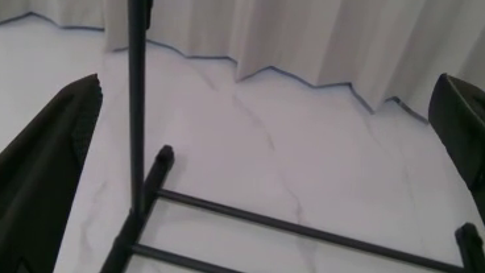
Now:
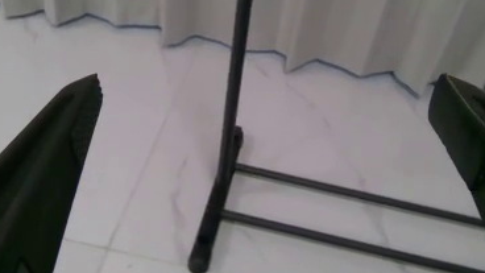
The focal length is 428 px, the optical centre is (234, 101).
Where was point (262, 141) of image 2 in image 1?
[195, 162]
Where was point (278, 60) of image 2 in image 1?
[230, 66]
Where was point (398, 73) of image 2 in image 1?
[356, 85]
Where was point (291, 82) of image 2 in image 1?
[239, 93]
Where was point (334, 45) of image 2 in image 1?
[289, 56]
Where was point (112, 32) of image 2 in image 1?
[55, 33]
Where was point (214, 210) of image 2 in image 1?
[123, 244]
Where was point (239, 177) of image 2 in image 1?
[162, 204]
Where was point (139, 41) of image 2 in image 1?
[81, 45]
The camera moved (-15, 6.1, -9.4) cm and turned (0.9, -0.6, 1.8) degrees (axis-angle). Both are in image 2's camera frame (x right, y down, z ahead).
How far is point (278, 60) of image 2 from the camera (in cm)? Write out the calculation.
In image 1: (230, 66)
Lens distortion: small
Without the rotation = (230, 66) rotated by (-0.9, 0.6, -1.8) degrees = (233, 73)
Shift in x = 233 - 278 = -45 px
Pixels from centre = 233 - 234 = -1 px
Depth = (focal length * move right - pixels from centre * move ahead) / shift = (428 * (-15) - (-1) * (-9.4)) / (-45) = (-6420 - 9.4) / (-45) = -6429.4 / (-45) = 142.9 cm
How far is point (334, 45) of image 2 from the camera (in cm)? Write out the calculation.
In image 1: (289, 56)
Lens distortion: small
Without the rotation = (289, 56) rotated by (-0.9, 0.6, -1.8) degrees = (292, 61)
Shift in x = 292 - 334 = -42 px
Pixels from centre = 292 - 234 = 58 px
Depth = (focal length * move right - pixels from centre * move ahead) / shift = (428 * (-15) - 58 * (-9.4)) / (-42) = (-6420 - (-545.2)) / (-42) = -5874.8 / (-42) = 139.9 cm
